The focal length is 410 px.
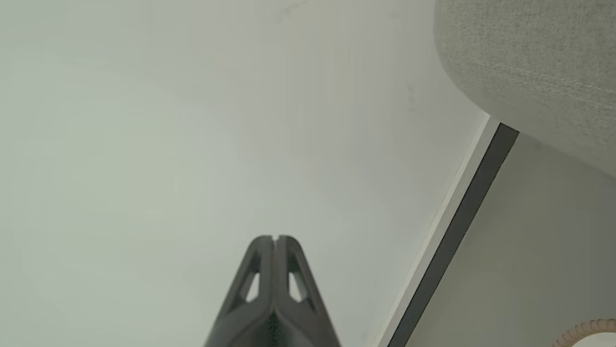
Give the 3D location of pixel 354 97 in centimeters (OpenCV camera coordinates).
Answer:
(6.9, -11.6, 65.3)

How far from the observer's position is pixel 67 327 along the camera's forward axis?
712 mm

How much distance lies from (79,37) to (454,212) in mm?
659

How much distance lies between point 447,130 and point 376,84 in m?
0.149

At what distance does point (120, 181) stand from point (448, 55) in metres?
0.510

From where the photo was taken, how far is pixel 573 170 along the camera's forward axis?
23.87 inches

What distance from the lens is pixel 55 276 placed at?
67.3 cm

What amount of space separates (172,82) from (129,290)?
384 mm

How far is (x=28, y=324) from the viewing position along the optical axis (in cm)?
69.6

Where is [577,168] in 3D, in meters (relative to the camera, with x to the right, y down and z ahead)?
(0.381, -0.007, 0.601)

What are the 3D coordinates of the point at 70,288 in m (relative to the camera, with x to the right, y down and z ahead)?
(-0.431, 0.205, 0.686)

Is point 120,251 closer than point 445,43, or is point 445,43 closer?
point 445,43

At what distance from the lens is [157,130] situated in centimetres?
62.1

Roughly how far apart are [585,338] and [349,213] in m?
0.412

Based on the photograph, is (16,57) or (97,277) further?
(97,277)

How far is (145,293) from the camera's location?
0.715 meters

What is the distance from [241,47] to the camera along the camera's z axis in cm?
60.1

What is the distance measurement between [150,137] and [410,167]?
0.429 m

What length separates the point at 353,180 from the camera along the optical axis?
0.702 metres

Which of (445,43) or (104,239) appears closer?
(445,43)

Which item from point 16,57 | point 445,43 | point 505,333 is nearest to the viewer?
point 445,43

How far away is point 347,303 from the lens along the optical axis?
2.608ft

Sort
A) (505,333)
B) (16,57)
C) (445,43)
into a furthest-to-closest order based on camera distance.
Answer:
1. (505,333)
2. (16,57)
3. (445,43)
